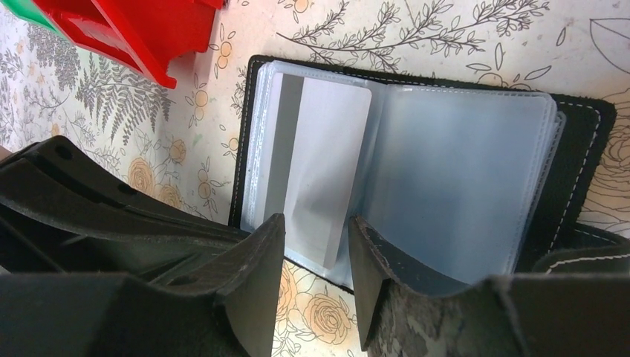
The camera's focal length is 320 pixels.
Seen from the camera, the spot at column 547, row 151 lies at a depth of 10.6 centimetres.
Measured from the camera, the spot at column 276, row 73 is 16.0 centimetres away.
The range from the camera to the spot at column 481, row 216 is 11.9 centimetres.
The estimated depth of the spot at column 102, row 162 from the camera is 29.2 centimetres.
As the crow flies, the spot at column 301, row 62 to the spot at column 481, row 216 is 11.4 centimetres.
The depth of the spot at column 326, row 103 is 14.5 centimetres.
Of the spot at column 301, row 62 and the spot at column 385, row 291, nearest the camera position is the spot at column 385, row 291.
